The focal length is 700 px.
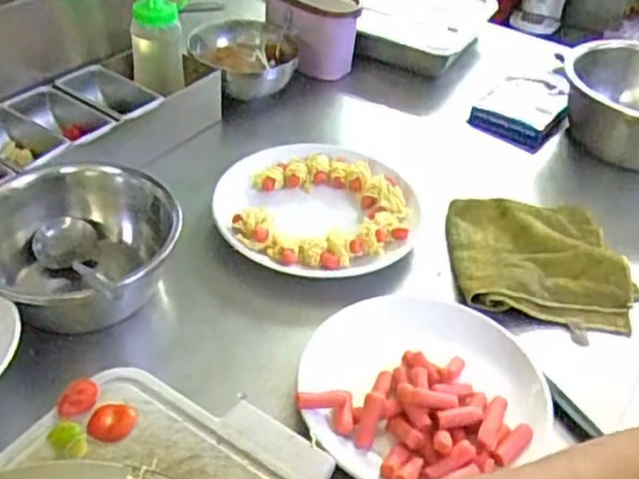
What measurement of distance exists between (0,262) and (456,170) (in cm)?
74.7

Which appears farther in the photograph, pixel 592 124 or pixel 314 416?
pixel 592 124

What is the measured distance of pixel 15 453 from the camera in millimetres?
580

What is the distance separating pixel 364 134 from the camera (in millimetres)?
1213

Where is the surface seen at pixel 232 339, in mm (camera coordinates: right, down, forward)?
(-93, 107, 752)

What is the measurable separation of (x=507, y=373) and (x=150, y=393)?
357 millimetres

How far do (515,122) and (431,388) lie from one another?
0.58 meters

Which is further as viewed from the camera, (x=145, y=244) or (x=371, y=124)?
(x=371, y=124)

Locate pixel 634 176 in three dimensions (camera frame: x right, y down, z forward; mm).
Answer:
(451, -91, 999)

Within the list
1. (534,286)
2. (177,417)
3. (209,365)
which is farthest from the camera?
(534,286)

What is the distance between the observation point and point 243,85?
104.9 cm

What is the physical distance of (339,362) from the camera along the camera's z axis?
0.72 meters

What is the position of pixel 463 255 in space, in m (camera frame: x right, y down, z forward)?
(0.172, 0.019, 0.833)

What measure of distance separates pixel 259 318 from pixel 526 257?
1.070ft

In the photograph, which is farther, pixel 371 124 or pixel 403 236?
pixel 371 124

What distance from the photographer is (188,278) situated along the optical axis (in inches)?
31.69

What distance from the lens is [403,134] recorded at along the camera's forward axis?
1.20 meters

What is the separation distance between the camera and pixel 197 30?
1.19 meters

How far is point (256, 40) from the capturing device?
3.859ft

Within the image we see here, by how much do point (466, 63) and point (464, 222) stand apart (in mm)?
524

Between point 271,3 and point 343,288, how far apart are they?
689 mm

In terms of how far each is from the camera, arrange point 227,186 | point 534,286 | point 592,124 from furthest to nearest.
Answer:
point 592,124, point 227,186, point 534,286

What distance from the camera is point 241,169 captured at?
93.2 centimetres
